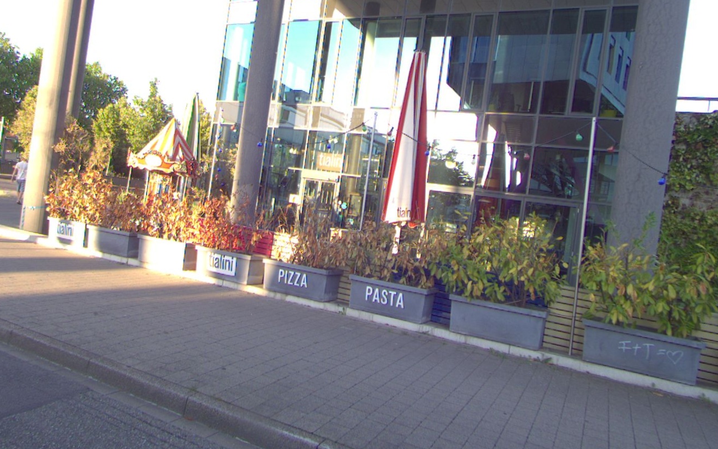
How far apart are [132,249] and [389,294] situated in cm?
455

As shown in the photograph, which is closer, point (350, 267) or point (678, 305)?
point (678, 305)

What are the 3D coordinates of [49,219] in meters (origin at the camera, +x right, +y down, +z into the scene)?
(-5.67, -0.07, 9.39)

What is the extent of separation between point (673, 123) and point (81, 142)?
11254 mm

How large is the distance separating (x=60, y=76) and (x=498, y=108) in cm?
1085

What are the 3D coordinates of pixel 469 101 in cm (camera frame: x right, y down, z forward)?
(299, -326, 1520)

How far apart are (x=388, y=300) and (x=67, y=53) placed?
8.83 metres

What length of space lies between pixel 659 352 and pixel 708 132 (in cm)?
1442

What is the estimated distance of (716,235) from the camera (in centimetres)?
1723

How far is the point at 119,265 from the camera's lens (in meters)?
8.44

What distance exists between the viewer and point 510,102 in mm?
14844

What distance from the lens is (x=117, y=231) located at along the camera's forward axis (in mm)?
8653

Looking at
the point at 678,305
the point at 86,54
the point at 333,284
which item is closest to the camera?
the point at 678,305

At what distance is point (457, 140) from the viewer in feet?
50.3

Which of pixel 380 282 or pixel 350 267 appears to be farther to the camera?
pixel 350 267

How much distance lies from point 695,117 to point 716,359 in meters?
14.2

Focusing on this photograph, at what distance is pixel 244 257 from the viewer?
761 centimetres

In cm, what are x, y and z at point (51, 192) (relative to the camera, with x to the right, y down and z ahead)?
(-658, -66, 1094)

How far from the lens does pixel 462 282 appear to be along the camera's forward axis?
6502 millimetres

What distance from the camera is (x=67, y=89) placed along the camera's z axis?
1098 cm

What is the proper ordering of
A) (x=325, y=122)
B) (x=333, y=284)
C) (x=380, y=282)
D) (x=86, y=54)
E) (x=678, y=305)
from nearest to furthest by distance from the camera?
(x=678, y=305), (x=380, y=282), (x=333, y=284), (x=86, y=54), (x=325, y=122)

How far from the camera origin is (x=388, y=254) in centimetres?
713

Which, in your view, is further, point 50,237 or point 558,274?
point 50,237
